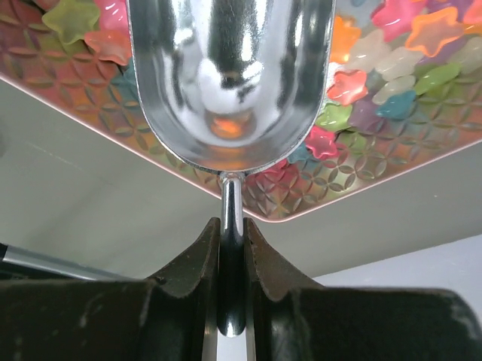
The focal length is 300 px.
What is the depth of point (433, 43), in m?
0.133
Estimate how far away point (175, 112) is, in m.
0.109
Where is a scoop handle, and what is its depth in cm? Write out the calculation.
Position in the image: (231, 317)
Edges: (231, 173), (231, 336)
Size in pixels = 336 - 173 = 163 px
True size ≈ 6.1 cm
Depth = focal length × true size / size in pixels = 300 × 6.1 / 163 = 11.2 cm
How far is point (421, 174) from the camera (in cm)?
23.5
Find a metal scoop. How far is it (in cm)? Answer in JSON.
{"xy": [231, 71], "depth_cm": 10.1}
